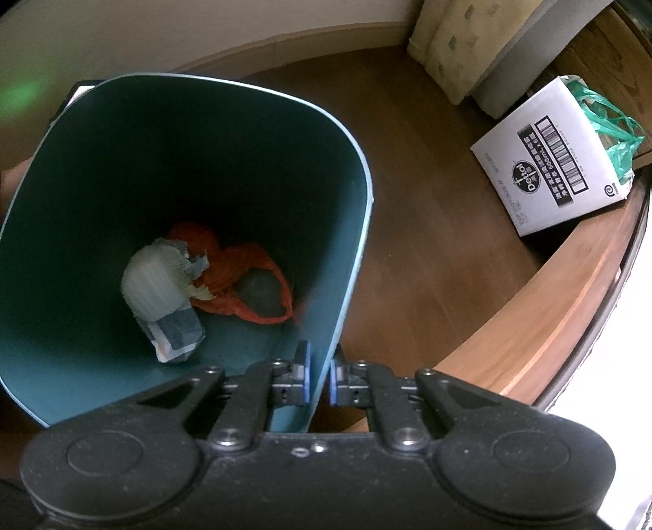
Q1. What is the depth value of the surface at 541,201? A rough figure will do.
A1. It's about 412 millimeters away.

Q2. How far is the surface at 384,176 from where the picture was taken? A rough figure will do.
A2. Close to 457 millimeters.

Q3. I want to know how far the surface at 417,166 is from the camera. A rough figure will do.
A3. 471 millimeters or so.

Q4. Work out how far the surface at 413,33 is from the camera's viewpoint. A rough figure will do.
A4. It's 454 millimeters away.

